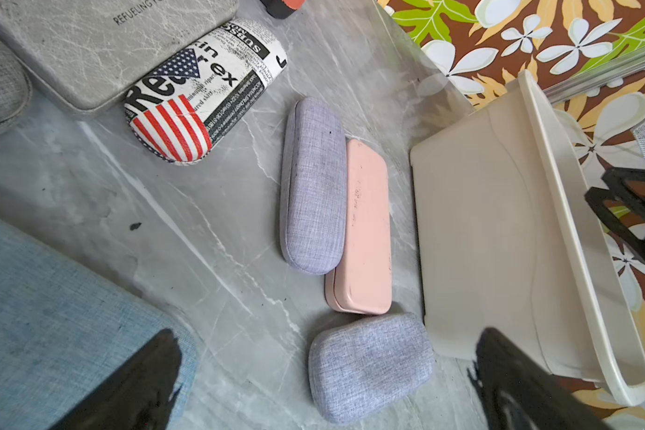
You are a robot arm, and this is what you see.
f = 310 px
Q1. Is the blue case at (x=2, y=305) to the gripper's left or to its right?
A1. Left.

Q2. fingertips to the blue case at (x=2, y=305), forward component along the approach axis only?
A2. 26 mm.

